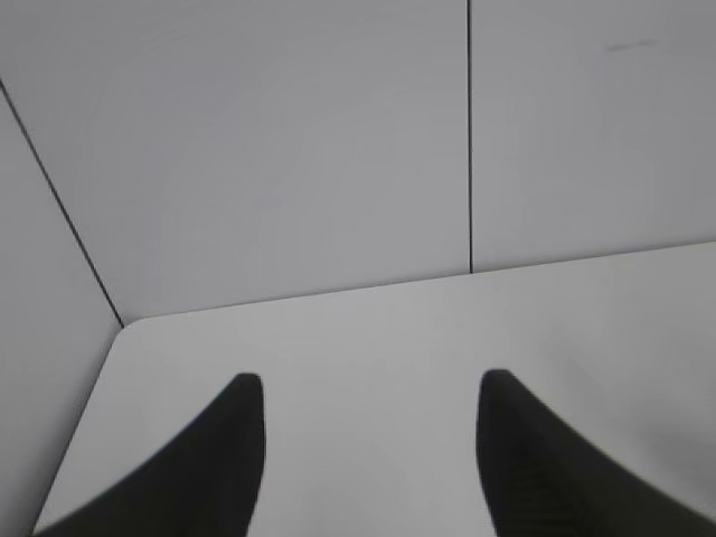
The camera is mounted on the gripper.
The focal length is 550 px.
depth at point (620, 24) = 47.6 centimeters
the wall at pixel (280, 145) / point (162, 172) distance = 11.7 centimeters
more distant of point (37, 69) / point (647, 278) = Point (647, 278)
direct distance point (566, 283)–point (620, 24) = 25.0 centimeters
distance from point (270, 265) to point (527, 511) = 52.3 centimeters
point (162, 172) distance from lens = 53.3 centimeters
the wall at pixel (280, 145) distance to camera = 52.4 centimeters
